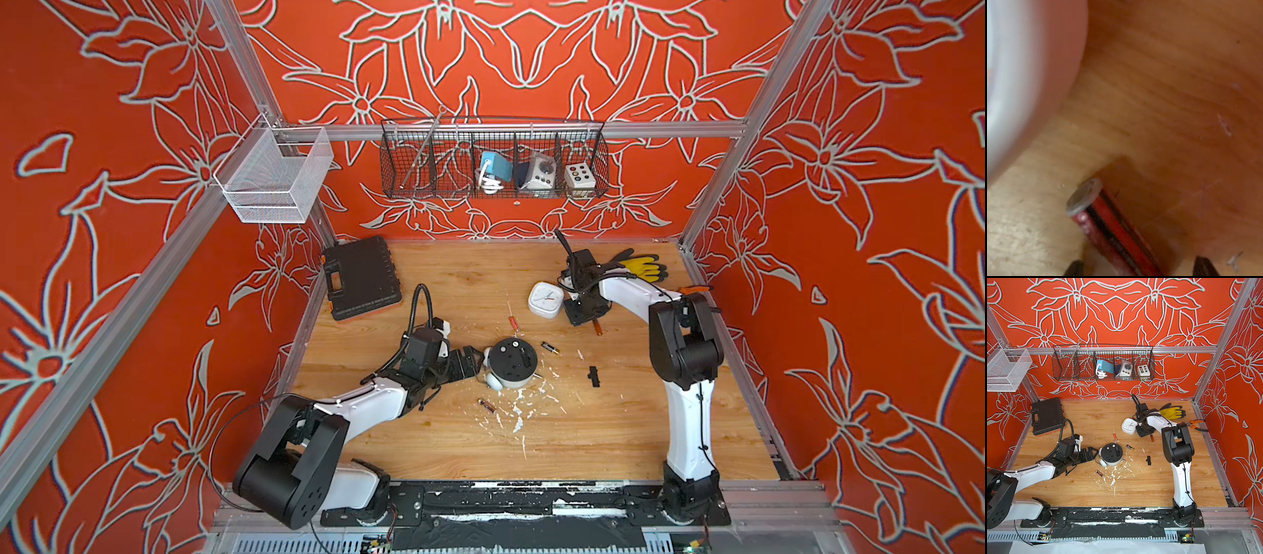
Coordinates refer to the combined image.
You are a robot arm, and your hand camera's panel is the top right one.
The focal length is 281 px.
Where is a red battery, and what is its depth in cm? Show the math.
Position in the image: (1125, 248)
Opposite edges: (1109, 262), (1142, 239)
Apparent span = √((1142 − 1109)² + (262 − 239)²) = 40 px
Actual span ≈ 1.2 cm
Distance from the camera = focal length × actual span / apparent span = 281 × 1.2 / 40 = 8.4 cm
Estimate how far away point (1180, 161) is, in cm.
9.3
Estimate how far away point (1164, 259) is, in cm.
10.0
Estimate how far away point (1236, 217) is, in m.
0.099
